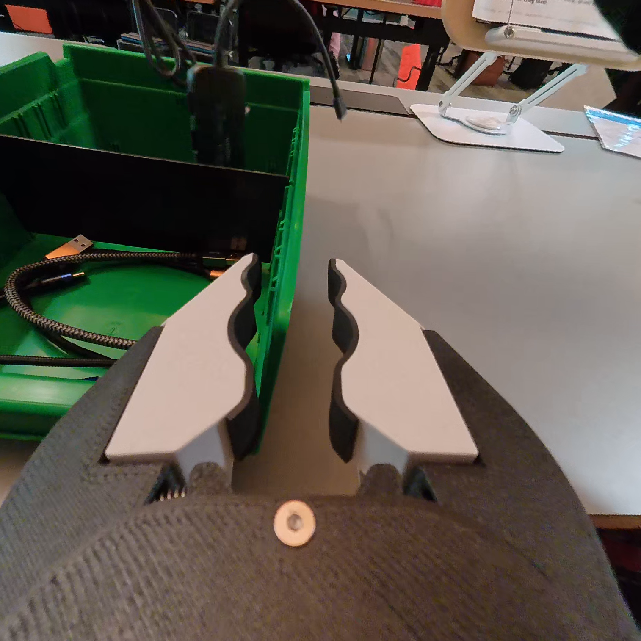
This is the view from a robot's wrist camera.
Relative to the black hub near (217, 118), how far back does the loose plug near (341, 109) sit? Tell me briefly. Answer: 0.110 metres.
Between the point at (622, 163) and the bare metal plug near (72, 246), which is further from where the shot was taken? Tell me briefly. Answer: The point at (622, 163) sits farther back.
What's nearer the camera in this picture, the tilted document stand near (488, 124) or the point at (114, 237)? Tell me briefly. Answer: The closer one is the point at (114, 237).
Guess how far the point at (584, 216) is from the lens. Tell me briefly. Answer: Its depth is about 0.414 metres.
